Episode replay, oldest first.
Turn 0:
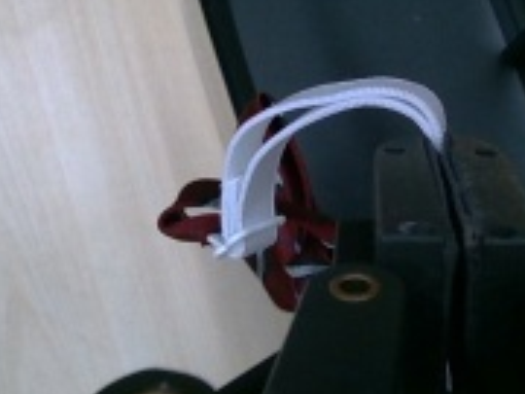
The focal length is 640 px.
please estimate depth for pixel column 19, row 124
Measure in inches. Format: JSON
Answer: {"estimate_in": 13.1}
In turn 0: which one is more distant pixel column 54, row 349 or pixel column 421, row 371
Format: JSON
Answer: {"estimate": "pixel column 54, row 349"}
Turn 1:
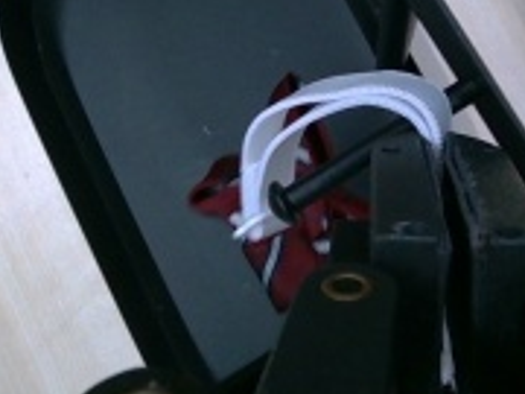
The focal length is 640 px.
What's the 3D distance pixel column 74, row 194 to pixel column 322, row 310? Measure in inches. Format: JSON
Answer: {"estimate_in": 10.2}
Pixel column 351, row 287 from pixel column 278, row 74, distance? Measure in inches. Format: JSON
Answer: {"estimate_in": 9.1}
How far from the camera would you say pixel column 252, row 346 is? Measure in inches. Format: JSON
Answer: {"estimate_in": 11.7}
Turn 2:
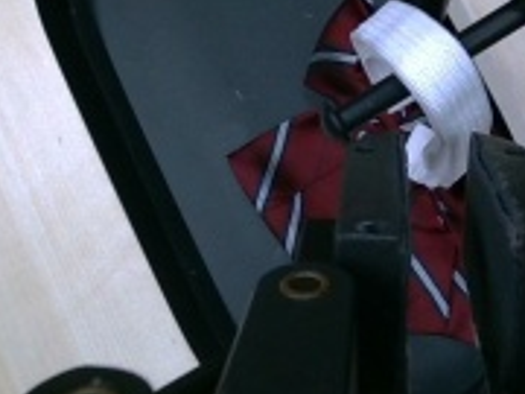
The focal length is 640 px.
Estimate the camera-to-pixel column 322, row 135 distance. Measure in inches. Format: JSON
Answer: {"estimate_in": 11.0}
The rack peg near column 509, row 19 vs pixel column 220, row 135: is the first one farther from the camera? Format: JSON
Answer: {"estimate": false}
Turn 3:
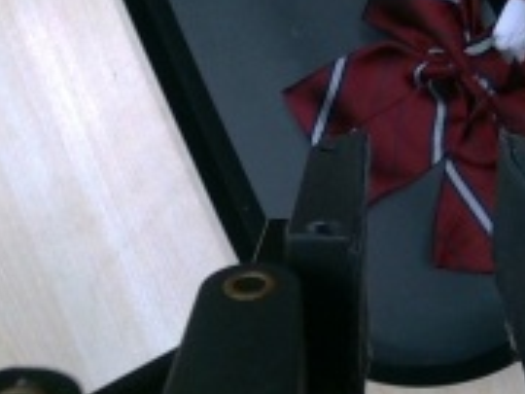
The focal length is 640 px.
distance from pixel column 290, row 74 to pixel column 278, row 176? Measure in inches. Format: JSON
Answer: {"estimate_in": 1.8}
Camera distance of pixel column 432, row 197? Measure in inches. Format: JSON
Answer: {"estimate_in": 10.8}
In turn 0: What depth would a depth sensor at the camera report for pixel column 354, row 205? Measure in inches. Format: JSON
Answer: {"estimate_in": 12.4}
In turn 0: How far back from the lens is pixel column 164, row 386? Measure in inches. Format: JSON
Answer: {"estimate_in": 2.4}
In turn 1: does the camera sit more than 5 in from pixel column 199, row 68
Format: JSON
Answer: {"estimate": true}
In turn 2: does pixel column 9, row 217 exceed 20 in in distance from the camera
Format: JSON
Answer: {"estimate": false}
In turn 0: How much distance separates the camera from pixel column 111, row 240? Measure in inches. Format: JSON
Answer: {"estimate_in": 12.8}
